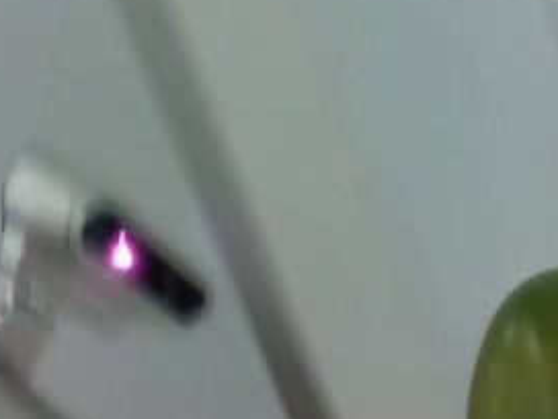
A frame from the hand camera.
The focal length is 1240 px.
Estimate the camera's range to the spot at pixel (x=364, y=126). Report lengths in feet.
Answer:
2.9
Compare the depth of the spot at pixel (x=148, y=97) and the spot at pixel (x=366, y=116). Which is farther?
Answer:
spot at pixel (x=148, y=97)
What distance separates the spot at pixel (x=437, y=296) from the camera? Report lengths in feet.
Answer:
2.9
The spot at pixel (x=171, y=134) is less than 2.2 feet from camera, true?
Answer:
No.
